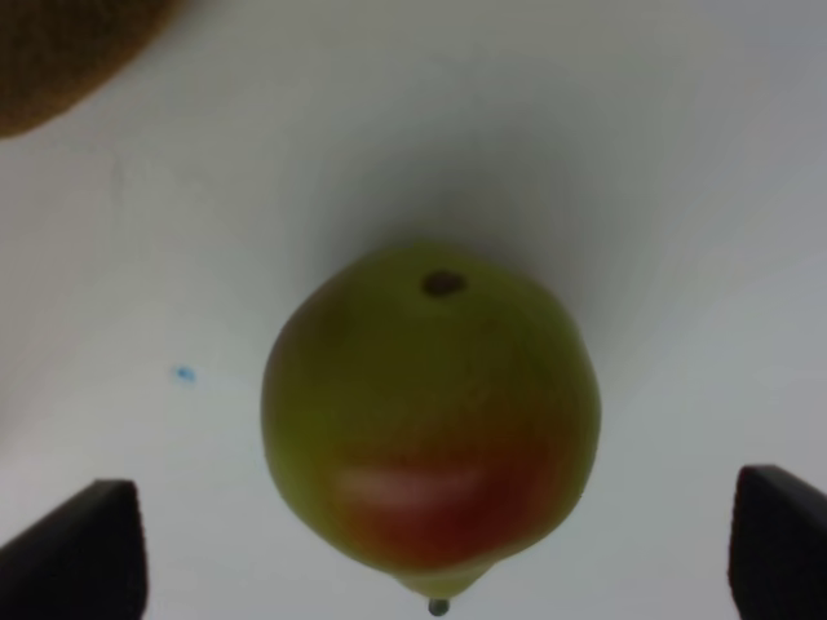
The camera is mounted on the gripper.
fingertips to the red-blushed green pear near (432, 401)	2.1 cm
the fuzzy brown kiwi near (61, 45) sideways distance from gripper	left by 6.5 cm
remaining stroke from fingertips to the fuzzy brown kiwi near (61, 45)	4.4 cm
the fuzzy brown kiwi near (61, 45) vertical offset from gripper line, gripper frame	up by 6.5 cm
